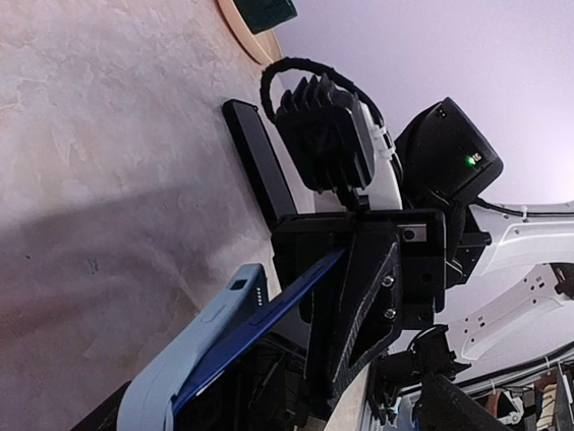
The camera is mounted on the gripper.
> At what distance from the camera does the point at column 158, row 298 appear in cm? Return JSON.
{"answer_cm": 18.6}
> Find the depth of the point at column 108, row 33. (in cm) Return JSON.
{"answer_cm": 21.4}
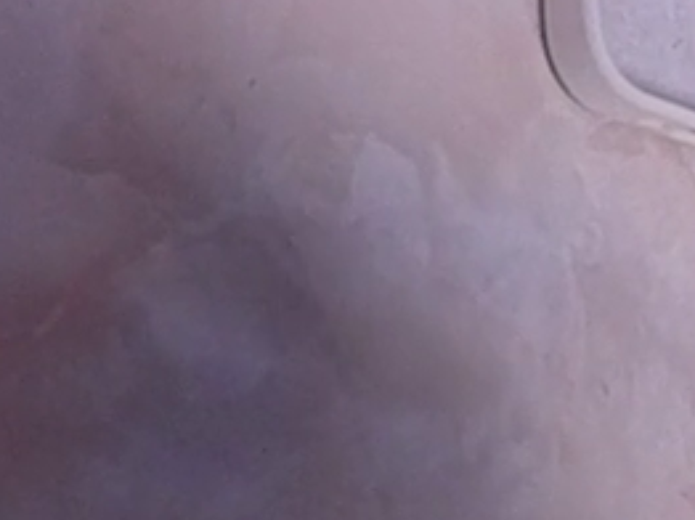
> At what distance from the camera does the point at column 622, row 104 appear in cm? Return JSON.
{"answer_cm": 16.0}
> Find the depth of the point at column 19, row 248. (in cm) Return JSON.
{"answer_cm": 10.3}
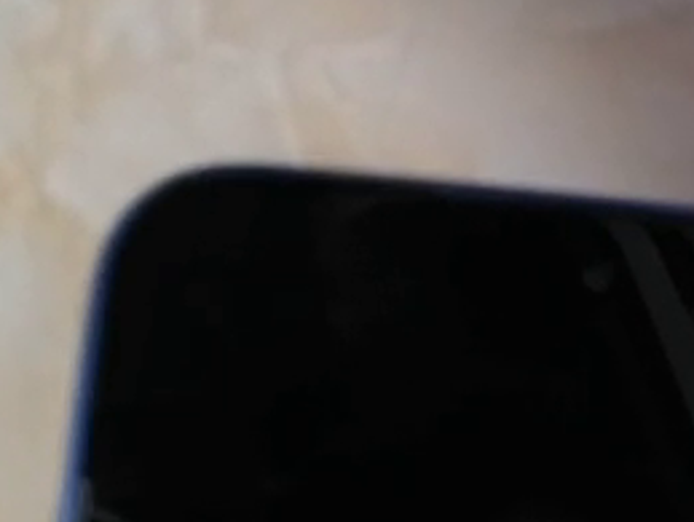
> At what distance from the camera does the point at column 239, row 239 appear in cm? Return JSON.
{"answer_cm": 11.7}
> Find the depth of the point at column 44, row 223. (in cm) Return JSON.
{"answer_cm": 12.6}
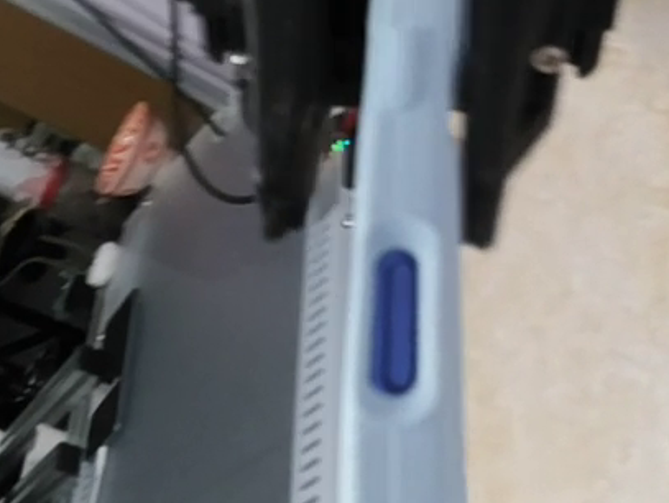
> At what distance from the camera does the point at column 7, row 219 appear in cm? Return JSON.
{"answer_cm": 340.6}
> Find the depth of the point at column 240, row 252. (in cm) Return JSON.
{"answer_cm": 65.2}
